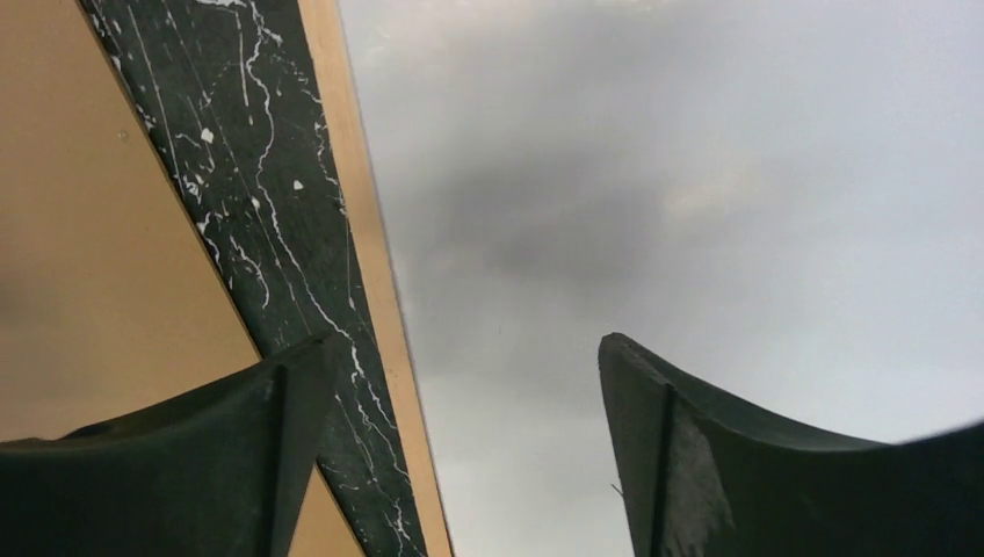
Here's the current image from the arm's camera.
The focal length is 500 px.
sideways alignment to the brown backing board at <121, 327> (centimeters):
left: 21.4
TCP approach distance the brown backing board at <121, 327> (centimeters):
9.2
